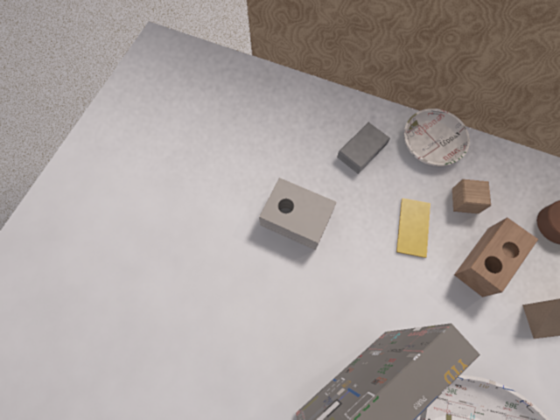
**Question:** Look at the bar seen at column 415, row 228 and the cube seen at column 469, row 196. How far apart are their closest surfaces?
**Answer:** 3 centimeters.

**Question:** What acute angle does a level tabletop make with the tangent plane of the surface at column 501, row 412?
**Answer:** 22 deg.

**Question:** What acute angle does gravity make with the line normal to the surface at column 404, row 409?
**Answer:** 0 deg.

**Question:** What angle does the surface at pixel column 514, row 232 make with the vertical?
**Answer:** 90 deg.

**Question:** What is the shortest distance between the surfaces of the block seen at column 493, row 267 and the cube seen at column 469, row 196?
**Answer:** 2 centimeters.

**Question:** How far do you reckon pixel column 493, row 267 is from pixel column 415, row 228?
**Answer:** 8 centimeters.

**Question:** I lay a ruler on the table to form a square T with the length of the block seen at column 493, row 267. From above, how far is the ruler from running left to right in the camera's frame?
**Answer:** 42 deg.

